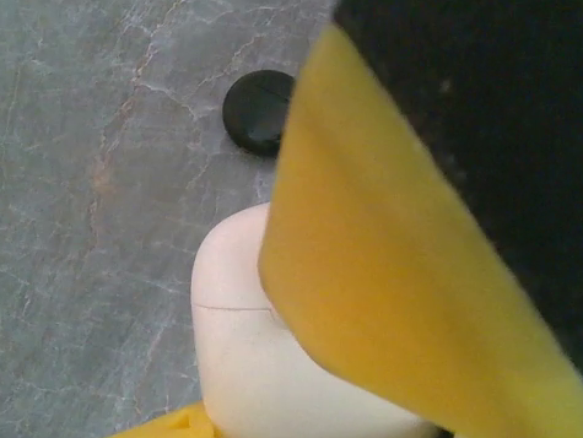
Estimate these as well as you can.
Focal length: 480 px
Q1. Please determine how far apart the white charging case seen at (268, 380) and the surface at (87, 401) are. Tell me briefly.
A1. Roughly 19.7 centimetres in a straight line.

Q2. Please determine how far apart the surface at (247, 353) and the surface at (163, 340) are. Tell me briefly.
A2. Roughly 18.3 centimetres in a straight line.

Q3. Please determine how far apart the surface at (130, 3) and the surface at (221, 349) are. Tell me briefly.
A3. Roughly 28.4 centimetres in a straight line.

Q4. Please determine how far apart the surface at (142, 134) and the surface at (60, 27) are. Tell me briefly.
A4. Roughly 8.6 centimetres in a straight line.

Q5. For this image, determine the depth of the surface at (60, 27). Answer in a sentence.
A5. I'd say 29.3 centimetres.

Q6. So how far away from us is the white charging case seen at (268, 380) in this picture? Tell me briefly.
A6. About 7.1 centimetres from the camera.

